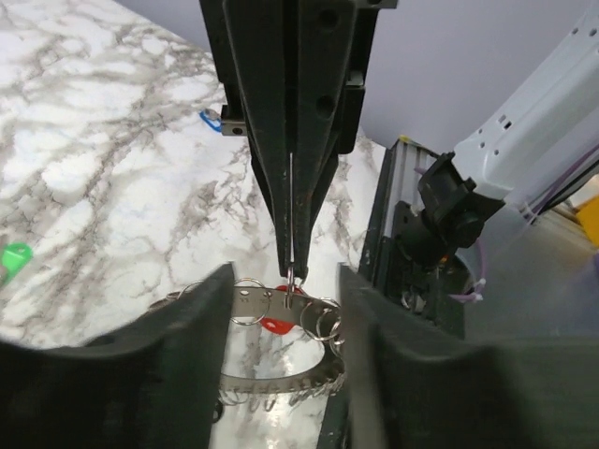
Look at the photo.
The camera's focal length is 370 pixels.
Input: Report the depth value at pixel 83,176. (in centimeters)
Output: 38.6 centimeters
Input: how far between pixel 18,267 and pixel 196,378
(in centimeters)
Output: 29.6 centimeters
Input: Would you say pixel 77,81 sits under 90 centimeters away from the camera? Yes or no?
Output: Yes
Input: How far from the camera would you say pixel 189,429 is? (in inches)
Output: 3.5 inches
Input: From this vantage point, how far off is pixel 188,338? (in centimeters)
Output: 8.7 centimeters
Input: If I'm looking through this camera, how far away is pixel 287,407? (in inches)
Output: 12.5 inches
